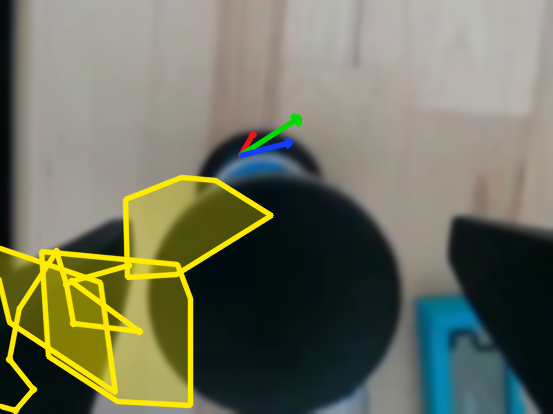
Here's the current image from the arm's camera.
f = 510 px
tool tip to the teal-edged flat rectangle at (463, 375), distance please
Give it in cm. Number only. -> 12
